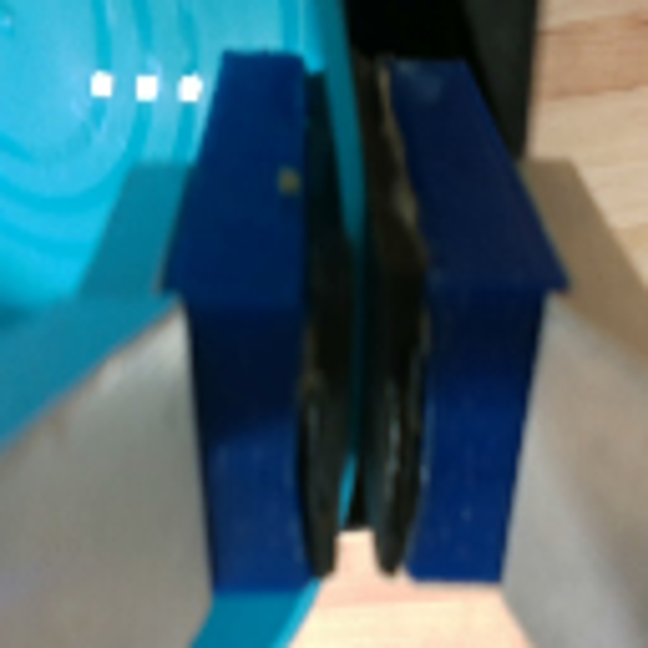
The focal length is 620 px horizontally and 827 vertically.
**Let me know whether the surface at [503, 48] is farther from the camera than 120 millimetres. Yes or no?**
Yes

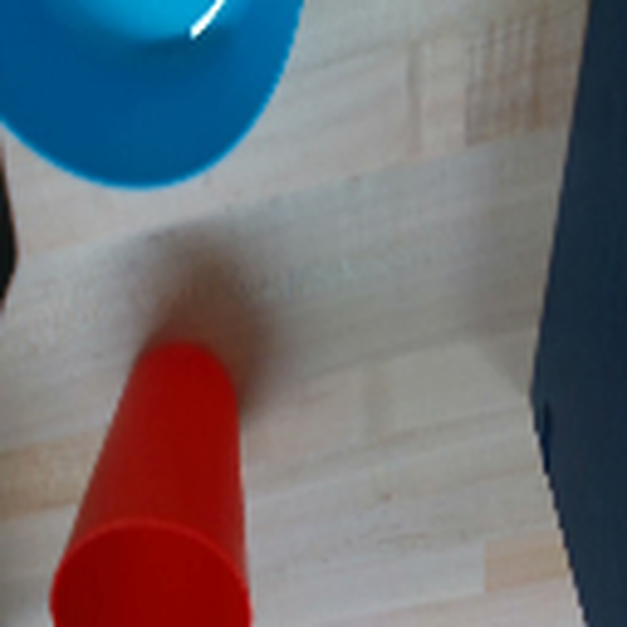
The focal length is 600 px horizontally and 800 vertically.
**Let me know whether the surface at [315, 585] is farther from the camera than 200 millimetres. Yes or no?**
Yes

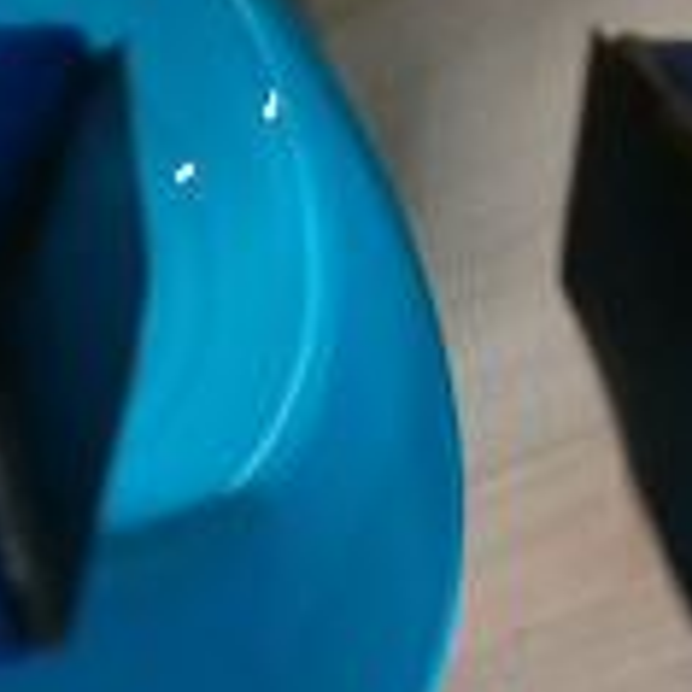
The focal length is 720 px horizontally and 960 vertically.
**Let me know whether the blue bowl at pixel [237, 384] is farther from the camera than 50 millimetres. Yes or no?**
Yes

